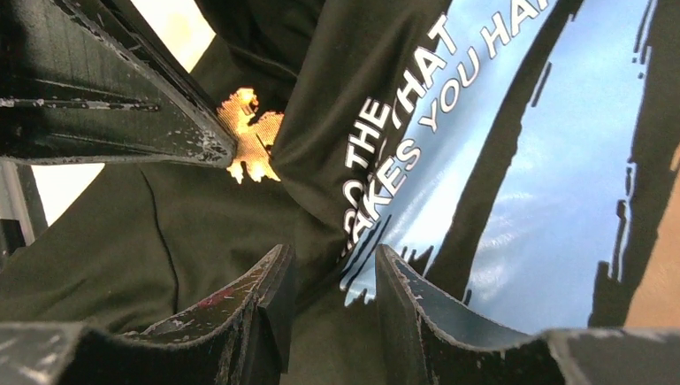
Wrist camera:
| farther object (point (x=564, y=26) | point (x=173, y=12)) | point (x=173, y=12) |
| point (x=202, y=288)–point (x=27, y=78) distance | 4.5 inches |
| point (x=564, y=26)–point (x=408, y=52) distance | 2.6 inches |
